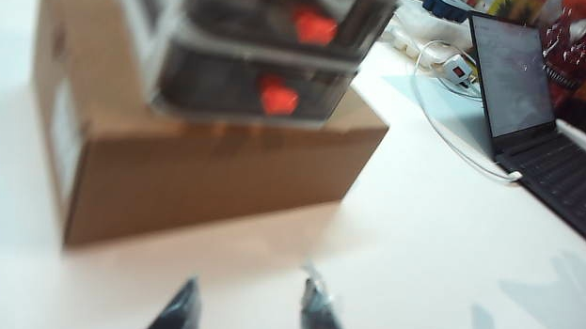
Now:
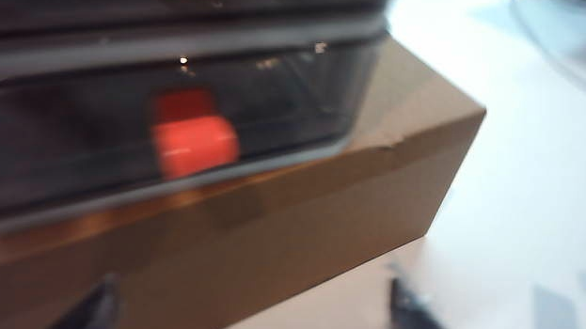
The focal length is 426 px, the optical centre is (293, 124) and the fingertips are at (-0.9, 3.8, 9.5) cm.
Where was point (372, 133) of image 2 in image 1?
[335, 123]
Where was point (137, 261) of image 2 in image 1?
[226, 157]
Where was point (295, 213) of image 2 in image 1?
[292, 156]
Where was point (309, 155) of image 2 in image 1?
[309, 125]
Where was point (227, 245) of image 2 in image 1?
[259, 163]
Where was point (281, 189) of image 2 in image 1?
[292, 139]
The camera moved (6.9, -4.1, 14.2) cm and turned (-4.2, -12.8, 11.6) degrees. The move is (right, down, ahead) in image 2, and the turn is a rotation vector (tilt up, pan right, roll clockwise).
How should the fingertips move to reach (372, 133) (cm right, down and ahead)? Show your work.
In image 1: (335, 123)
Lens distortion: small
Corrected for the turn = (335, 123) rotated by (4.2, 12.8, -11.6) degrees = (430, 72)
Parallax in y = 72 - 133 = -61 px
Pixels from centre = 72 - 124 = -52 px
Depth = (focal length * move down - pixels from centre * move ahead) / parallax = (426 * (-4.1) - (-52) * 14.2) / (-61) = (-1746.6 - (-738.4)) / (-61) = -1008.2 / (-61) = 16.5 cm
Right of the camera = (x - centre x) * depth / focal length = (372 - 293) * 16.5 / 426 = 3.1 cm
Down from the camera = (y - centre y) * depth / focal length = (133 - 124) * 16.5 / 426 = 0.3 cm
From the fingertips = (right, down, depth) - fingertips = (3.1, 0.3, 16.5) - (-0.9, 3.8, 9.5) = (4.0, -3.5, 7.0) cm
If I closed now, would that point be between the fingertips? no
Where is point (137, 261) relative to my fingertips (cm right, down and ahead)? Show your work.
In image 1: (226, 157)
Lens distortion: small
Corrected for the turn = (226, 157) rotated by (4.2, 12.8, -11.6) degrees = (326, 129)
Parallax in x = 326 - 137 = 189 px
Pixels from centre = 326 - 293 = 33 px
Depth = (focal length * move right - pixels from centre * move ahead) / parallax = (426 * 6.9 - 33 * 14.2) / 189 = (2939.4 - 468.6) / 189 = 2470.8 / 189 = 13.1 cm
Right of the camera = (x - centre x) * depth / focal length = (137 - 293) * 13.1 / 426 = -4.8 cm
Down from the camera = (y - centre y) * depth / focal length = (261 - 124) * 13.1 / 426 = 4.2 cm
From the fingertips = (right, down, depth) - fingertips = (-4.8, 4.2, 13.1) - (-0.9, 3.8, 9.5) = (-3.9, 0.4, 3.6) cm
If I closed now, would that point be between the fingertips? no
